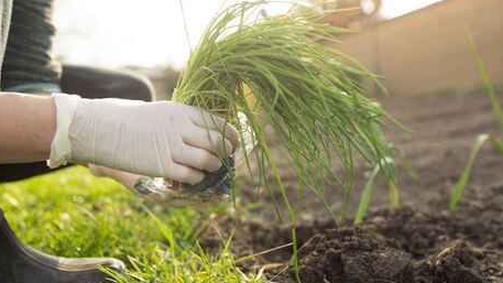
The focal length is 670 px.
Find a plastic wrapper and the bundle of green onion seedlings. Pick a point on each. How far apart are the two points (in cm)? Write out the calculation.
Plastic wrapper: pixel (204, 187), depth ≈ 65.1 cm
Bundle of green onion seedlings: pixel (288, 94), depth ≈ 61.6 cm
Difference across the image ≈ 11.7 cm
Depth difference = 65.1 − 61.6 = 3.5 cm
Total distance = √(difference across the image² + depth difference²) = √(11.7² + 3.5²) = 12.2 cm
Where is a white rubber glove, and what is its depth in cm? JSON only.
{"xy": [141, 138], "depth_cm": 61.9}
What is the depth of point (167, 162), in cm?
61.9
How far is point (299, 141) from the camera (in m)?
0.621
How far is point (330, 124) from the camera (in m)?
0.615
